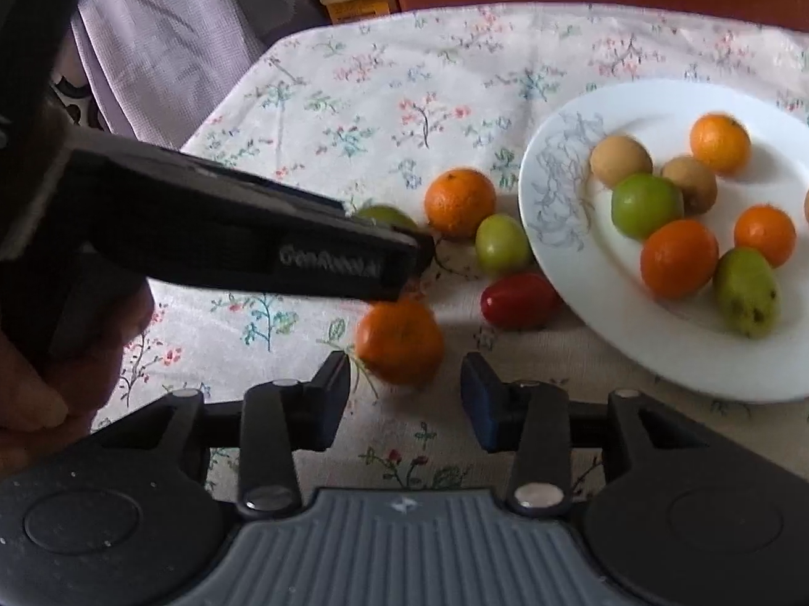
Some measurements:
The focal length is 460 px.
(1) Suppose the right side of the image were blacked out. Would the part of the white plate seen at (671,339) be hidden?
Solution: Yes.
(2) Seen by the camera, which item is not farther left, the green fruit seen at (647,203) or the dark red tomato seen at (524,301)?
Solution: The green fruit.
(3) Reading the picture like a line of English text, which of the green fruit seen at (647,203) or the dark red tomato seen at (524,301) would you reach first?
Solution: The dark red tomato.
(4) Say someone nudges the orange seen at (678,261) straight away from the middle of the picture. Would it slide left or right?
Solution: Right.
